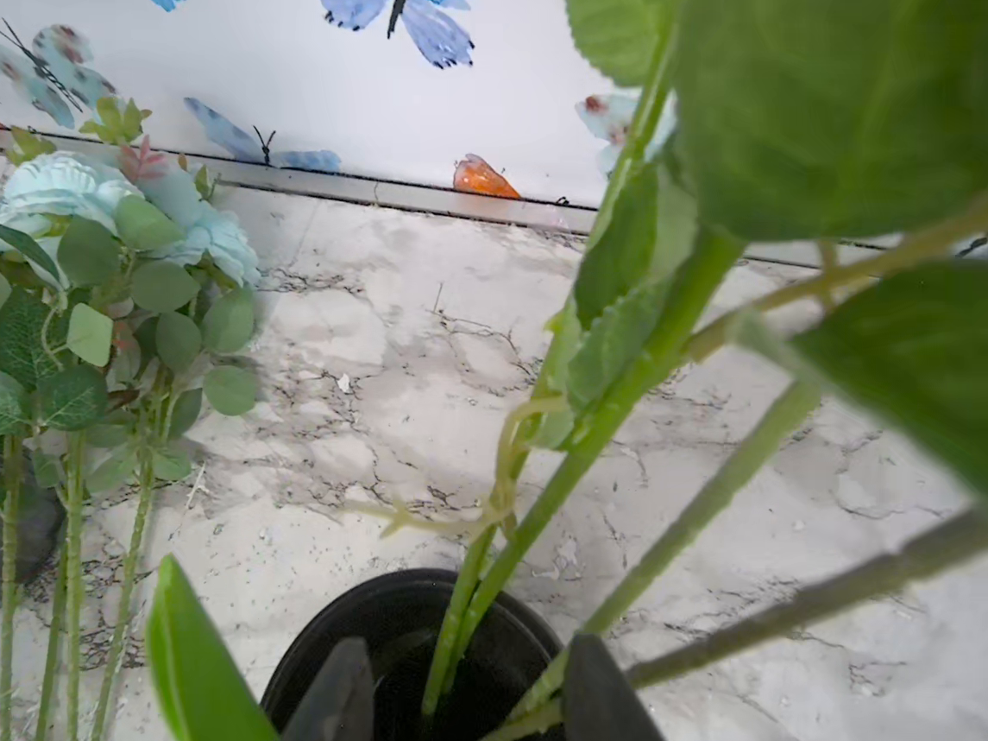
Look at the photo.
**In image pixels, stepping by dx = x of the thick green stem @ (8, 731) minus x of the flower @ (215, 234) moves you which way, left or right?**
Left.

**Supposing the image were spun a quarter turn four times, would the thick green stem @ (8, 731) lie to the left or right of the flower @ (215, 234)?**
Left.

